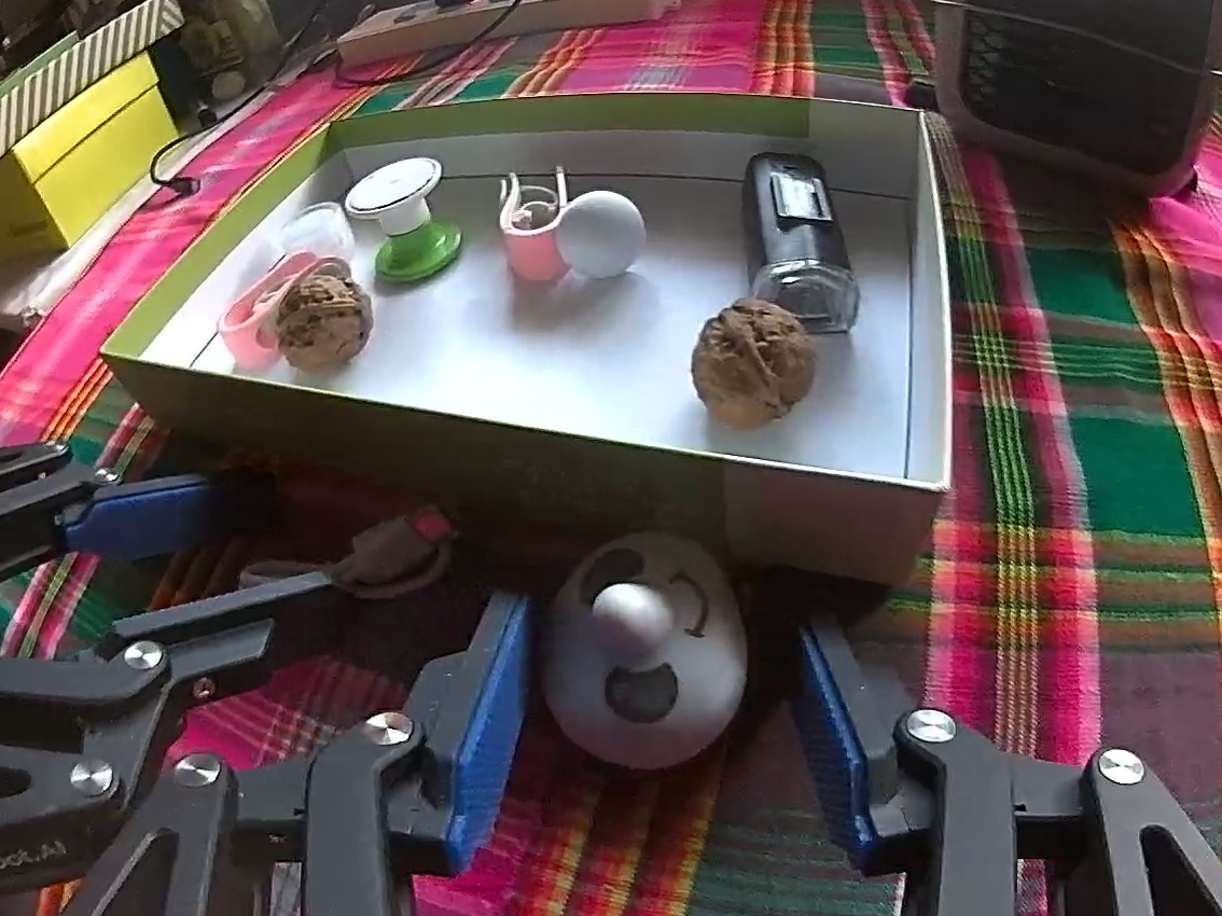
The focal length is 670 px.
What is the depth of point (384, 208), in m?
0.184
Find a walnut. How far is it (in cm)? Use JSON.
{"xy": [322, 321], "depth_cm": 16.7}
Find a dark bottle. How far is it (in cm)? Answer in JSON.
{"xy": [796, 240], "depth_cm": 16.3}
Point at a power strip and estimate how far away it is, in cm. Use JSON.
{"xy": [505, 9], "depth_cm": 37.8}
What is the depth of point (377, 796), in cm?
6.4
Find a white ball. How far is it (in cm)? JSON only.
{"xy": [605, 235], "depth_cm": 18.3}
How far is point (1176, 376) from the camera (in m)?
0.148
